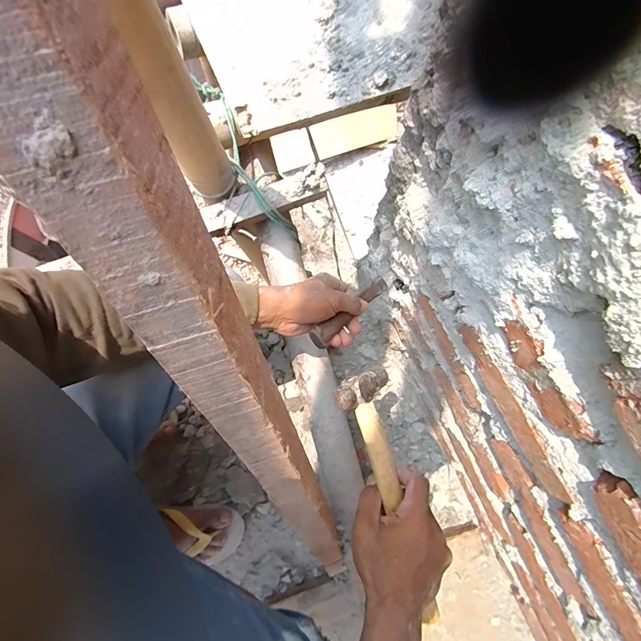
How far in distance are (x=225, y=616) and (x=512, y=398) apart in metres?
0.39

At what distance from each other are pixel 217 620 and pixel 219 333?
41.5 centimetres

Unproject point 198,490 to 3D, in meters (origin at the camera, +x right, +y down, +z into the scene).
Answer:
(-0.221, 0.308, 0.640)

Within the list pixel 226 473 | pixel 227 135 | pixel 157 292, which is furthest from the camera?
pixel 226 473

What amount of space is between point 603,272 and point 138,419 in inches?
18.28

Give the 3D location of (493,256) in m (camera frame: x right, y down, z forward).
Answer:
(0.131, -0.048, 0.266)

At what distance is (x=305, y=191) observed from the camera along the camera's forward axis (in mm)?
511

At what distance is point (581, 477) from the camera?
0.29 m

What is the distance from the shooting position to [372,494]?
36.8cm

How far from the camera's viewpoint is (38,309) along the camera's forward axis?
0.940ft

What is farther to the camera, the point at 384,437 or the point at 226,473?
the point at 226,473

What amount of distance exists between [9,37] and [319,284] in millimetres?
358

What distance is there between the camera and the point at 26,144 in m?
0.08

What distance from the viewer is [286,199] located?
51.5 centimetres

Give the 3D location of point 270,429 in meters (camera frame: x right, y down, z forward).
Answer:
(-0.030, 0.066, 0.213)

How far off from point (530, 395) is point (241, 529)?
0.57 metres

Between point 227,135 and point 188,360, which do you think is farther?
point 227,135

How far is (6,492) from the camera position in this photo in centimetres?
37.2

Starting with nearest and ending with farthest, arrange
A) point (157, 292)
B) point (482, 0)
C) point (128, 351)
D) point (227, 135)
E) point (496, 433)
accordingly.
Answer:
point (157, 292) < point (482, 0) < point (128, 351) < point (496, 433) < point (227, 135)

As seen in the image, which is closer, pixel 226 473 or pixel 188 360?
pixel 188 360

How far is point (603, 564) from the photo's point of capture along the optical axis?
0.30 m

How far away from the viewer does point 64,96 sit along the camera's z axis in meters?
0.08

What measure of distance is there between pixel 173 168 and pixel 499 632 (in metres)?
0.88
